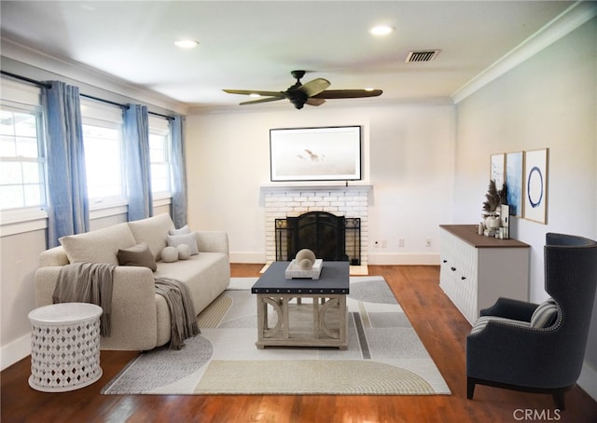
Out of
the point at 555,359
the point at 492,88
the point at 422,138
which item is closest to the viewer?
the point at 555,359

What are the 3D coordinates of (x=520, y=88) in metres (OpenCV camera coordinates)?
(1.90, -1.05, 3.88)

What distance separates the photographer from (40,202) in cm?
388

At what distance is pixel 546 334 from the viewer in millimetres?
2428

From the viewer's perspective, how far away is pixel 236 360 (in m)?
3.30

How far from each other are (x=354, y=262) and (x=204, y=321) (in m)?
2.94

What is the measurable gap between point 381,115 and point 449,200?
154 cm

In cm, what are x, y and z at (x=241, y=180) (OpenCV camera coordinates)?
(-86, -47, 680)

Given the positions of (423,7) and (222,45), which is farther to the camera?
(222,45)

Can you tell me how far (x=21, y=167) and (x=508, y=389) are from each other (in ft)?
12.8

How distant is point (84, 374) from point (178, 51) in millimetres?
2511

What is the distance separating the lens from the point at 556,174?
10.5 feet

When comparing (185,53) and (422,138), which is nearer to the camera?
(185,53)

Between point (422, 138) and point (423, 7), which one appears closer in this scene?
point (423, 7)

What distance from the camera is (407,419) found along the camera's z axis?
2.48m

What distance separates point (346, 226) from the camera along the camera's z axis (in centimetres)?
653

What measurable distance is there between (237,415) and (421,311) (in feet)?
7.86

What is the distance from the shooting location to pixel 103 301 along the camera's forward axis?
10.8ft

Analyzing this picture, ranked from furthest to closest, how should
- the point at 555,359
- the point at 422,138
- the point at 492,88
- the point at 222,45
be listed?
1. the point at 422,138
2. the point at 492,88
3. the point at 222,45
4. the point at 555,359

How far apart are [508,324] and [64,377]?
2.71 meters

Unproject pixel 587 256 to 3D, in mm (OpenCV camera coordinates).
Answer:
(1471, 230, 2305)

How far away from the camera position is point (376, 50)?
3.72 meters

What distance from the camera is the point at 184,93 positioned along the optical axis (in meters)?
5.59
